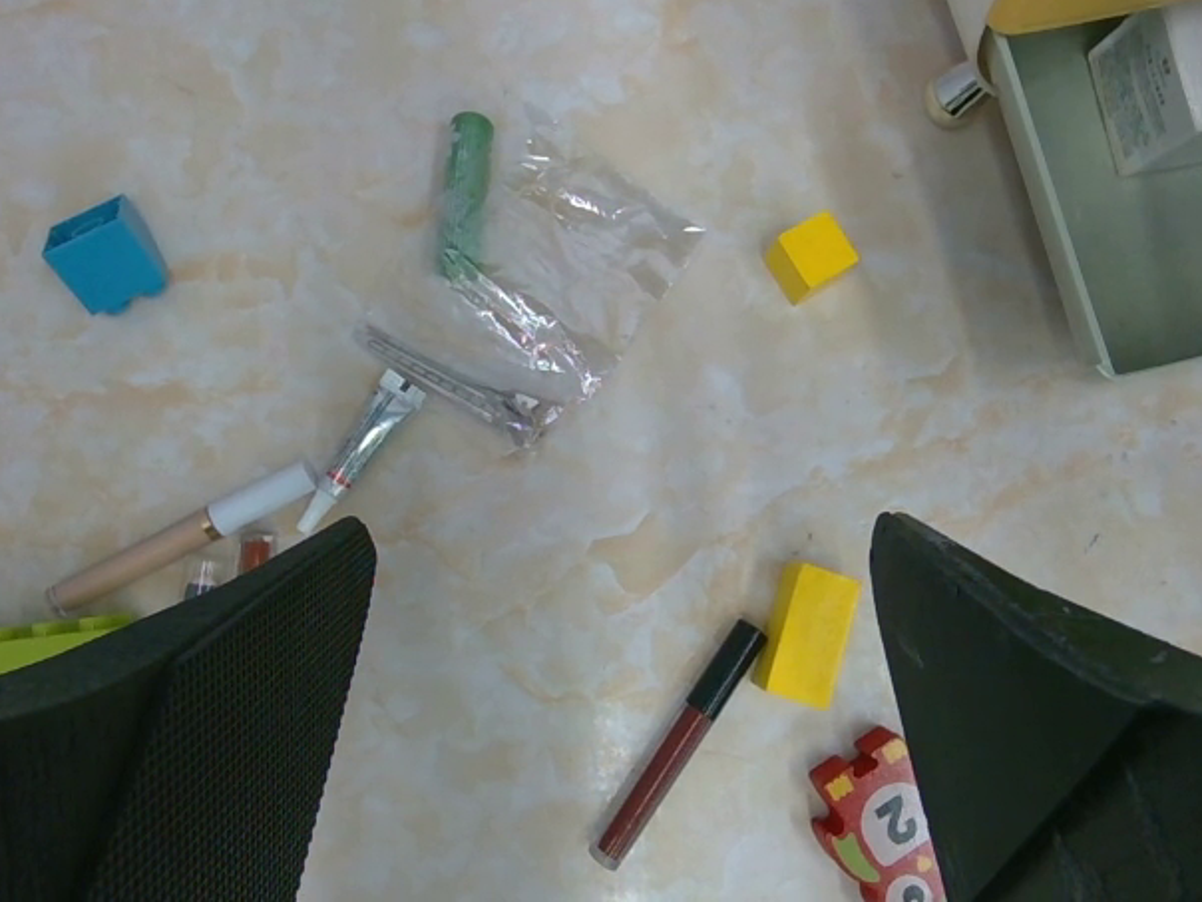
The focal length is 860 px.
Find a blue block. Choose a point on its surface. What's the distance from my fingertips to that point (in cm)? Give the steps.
Where the fingertips would meet: at (621, 536), depth ≈ 14.9 cm
Blue block: at (100, 245), depth ≈ 32.1 cm
Ahead = object depth - fingertip depth = 32.1 - 14.9 = 17.2 cm
Right of the fingertips ≈ -19.6 cm
Down from the fingertips ≈ -8.7 cm
Total distance = √(ahead² + right² + down²) = √(17.2² + (-19.6)² + (-8.7)²) = 27.5 cm
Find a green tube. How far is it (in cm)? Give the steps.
Position in the image: (468, 130)
Edges: (455, 282), (474, 113)
Size in the image = √((474 - 455)² + (282 - 113)²) = 170 px
Physical size ≈ 7.0 cm
Distance = focal length × physical size / size in the image = 860 × 7.0 / 170 = 35.4 cm
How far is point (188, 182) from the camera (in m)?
0.36
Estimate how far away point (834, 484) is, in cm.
35.5
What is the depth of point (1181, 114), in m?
0.33
